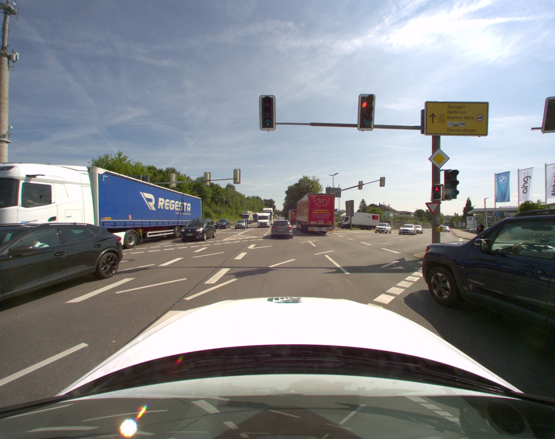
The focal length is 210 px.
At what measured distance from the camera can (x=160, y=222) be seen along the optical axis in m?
14.9

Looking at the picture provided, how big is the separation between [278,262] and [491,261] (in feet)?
18.4

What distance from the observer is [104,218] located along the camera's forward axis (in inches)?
399

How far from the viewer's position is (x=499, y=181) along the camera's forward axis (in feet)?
85.1

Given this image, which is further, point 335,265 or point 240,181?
point 240,181

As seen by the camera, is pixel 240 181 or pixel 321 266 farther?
pixel 240 181

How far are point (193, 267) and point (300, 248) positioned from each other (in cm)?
564

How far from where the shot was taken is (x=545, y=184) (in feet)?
72.9

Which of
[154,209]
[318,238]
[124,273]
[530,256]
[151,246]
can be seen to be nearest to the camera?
[530,256]

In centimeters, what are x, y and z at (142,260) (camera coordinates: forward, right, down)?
(807, -538, 161)

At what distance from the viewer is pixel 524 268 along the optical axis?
246cm

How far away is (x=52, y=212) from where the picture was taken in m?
7.76

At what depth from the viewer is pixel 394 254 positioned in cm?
912

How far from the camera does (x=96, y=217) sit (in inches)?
379

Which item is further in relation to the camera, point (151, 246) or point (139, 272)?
point (151, 246)

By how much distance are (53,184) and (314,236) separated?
1593 cm

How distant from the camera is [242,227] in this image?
110 feet

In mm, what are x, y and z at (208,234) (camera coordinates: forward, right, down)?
(16066, -5658, 1261)

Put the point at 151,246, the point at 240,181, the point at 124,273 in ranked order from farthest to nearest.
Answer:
the point at 240,181
the point at 151,246
the point at 124,273

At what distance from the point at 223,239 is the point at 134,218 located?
5.80 meters

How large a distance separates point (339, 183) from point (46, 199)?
58.5 metres

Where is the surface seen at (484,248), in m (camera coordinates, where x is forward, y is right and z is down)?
(2.98, 2.92, 0.44)

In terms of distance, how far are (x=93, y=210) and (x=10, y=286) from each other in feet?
23.7
